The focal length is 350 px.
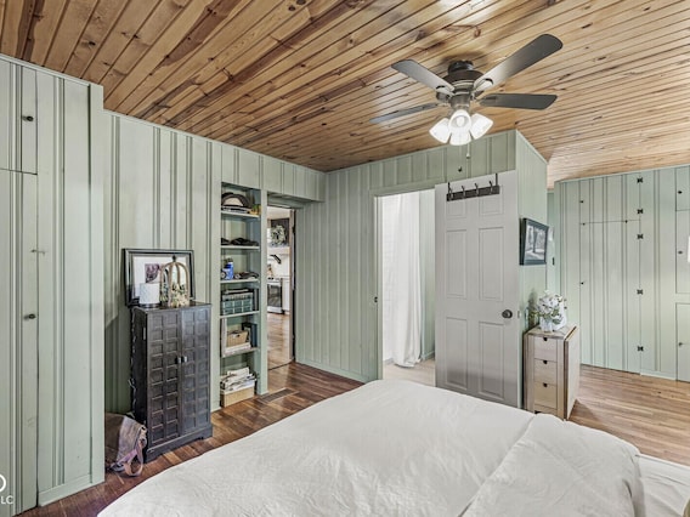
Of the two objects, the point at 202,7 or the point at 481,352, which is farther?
the point at 481,352

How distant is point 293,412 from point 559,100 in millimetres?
3358

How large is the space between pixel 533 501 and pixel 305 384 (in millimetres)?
3194

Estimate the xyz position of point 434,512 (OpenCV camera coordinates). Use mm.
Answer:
(276, 795, 1100)

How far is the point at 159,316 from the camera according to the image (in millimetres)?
2459

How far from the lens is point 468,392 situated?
3.31 meters

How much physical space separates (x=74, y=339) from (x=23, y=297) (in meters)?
0.37

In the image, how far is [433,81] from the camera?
5.82 ft

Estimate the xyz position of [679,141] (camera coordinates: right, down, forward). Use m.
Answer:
(3.24, -1.14, 3.52)

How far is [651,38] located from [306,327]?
4.15 m

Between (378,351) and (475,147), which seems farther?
(378,351)

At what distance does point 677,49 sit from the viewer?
1940mm

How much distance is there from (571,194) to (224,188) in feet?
15.6

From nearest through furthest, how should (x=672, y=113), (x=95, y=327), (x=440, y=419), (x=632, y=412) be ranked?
(x=440, y=419), (x=95, y=327), (x=672, y=113), (x=632, y=412)

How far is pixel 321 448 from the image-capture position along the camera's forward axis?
1.43 m

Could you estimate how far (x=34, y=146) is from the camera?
1.95 metres

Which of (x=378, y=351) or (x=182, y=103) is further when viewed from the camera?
(x=378, y=351)

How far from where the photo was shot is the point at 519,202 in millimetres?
3116

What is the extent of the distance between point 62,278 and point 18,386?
632mm

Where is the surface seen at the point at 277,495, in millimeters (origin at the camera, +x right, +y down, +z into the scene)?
(-226, 788, 1146)

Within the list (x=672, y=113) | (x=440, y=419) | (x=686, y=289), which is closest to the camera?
(x=440, y=419)

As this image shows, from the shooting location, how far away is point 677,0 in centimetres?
158

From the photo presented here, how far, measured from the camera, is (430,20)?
165cm
